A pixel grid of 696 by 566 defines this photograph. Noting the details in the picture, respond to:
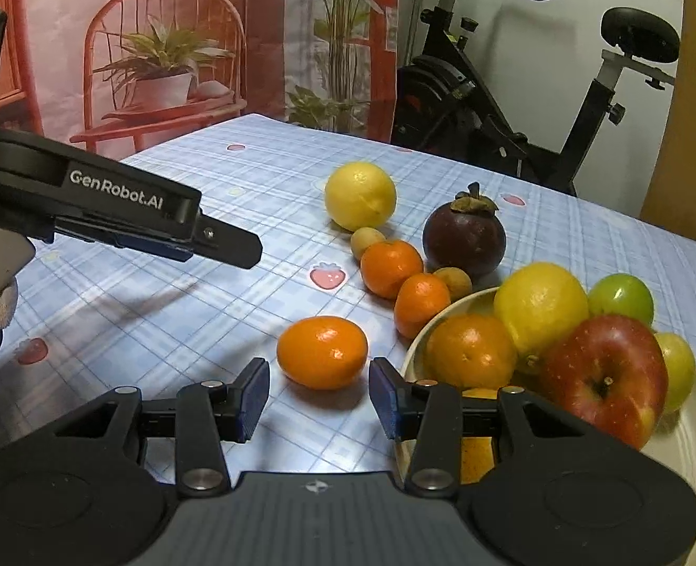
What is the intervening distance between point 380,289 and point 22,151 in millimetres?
192

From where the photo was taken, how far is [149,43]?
26.08 inches

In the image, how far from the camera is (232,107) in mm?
867

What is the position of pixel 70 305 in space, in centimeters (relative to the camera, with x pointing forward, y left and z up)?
(21.5, 18.1, -1.7)

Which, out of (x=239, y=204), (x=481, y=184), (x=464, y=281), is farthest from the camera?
(x=481, y=184)

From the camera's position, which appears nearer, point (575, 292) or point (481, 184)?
point (575, 292)

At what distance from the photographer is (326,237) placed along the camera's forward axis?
0.964ft

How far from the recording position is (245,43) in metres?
0.791

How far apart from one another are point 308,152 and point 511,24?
3.478ft

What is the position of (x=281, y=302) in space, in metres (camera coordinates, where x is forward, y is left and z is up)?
(0.233, 0.039, -0.012)

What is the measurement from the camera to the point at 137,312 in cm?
21.6

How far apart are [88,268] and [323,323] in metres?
0.195

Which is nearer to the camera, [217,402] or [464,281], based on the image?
[217,402]

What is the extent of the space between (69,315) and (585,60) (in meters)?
1.285

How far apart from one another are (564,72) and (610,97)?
35.5cm

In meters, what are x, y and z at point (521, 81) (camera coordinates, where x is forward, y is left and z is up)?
(1.073, -0.575, 0.636)

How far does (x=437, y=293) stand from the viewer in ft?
0.655

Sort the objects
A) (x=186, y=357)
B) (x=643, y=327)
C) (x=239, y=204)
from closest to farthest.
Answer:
(x=643, y=327) → (x=186, y=357) → (x=239, y=204)

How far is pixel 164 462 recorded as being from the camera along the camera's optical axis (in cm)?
13.7

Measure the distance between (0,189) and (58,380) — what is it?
0.129 metres

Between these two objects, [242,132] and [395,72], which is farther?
[395,72]

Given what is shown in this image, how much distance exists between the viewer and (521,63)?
3.433ft

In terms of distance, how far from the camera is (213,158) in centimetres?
42.4
